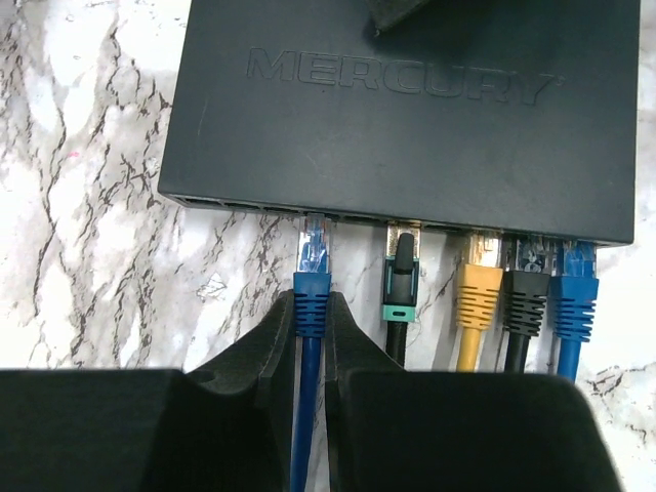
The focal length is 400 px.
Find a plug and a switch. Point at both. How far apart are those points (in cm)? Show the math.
Plug: at (314, 246), depth ≈ 14.3 cm
Switch: at (400, 123), depth ≈ 13.5 cm
Offset across the image ≈ 5.1 cm
Depth offset = 14.3 − 13.5 = 0.8 cm
Straight-line distance = √(offset across the image² + depth offset²) = √(5.1² + 0.8²) = 5.2 cm
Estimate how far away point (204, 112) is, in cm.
13.7
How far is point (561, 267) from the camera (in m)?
0.14
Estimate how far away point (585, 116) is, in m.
0.13
